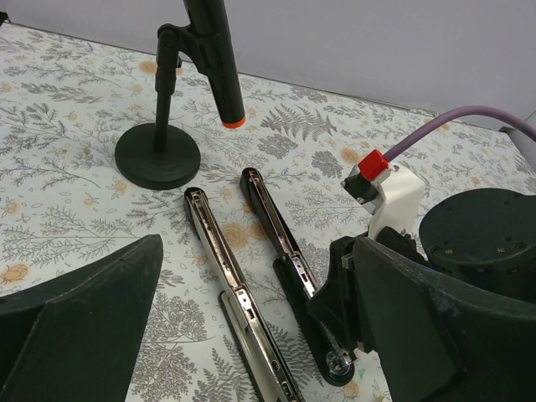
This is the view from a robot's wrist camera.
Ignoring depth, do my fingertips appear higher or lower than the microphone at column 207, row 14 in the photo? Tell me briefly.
The fingertips are lower in the photo.
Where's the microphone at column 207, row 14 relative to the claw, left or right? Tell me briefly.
Looks like left.
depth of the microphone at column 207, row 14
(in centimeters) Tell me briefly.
It's about 30.1 centimetres away.
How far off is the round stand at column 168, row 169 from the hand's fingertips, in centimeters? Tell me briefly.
About 31.9 centimetres from the round stand at column 168, row 169.
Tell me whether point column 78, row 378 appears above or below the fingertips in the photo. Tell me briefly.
Point column 78, row 378 appears below the fingertips in the photo.
